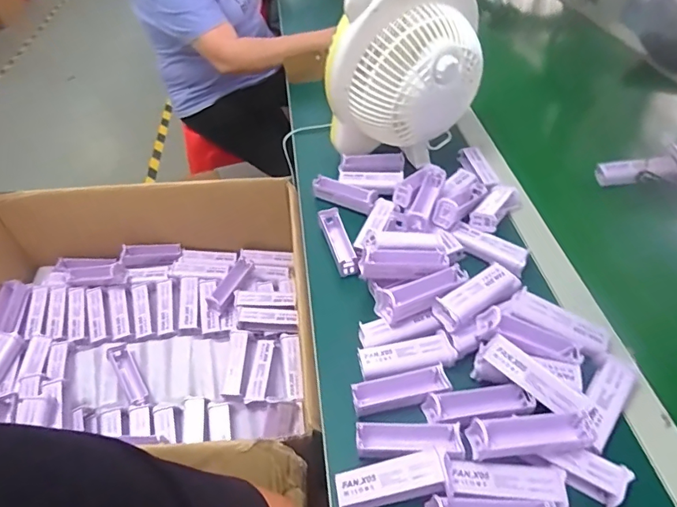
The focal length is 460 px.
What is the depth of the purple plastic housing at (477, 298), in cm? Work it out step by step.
Edge pixels: (438, 321), (512, 273)
True size ~ 9.9 cm
Size in pixels = sqrt((512 - 438)**2 + (321 - 273)**2) = 88 px
Distance = focal length * true size / size in pixels = 460 * 9.9 / 88 = 51.8 cm
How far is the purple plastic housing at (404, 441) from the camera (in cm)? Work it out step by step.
Edge pixels: (355, 441), (463, 441)
True size ~ 10.3 cm
Size in pixels = 463 - 355 = 108 px
Distance = focal length * true size / size in pixels = 460 * 10.3 / 108 = 43.9 cm
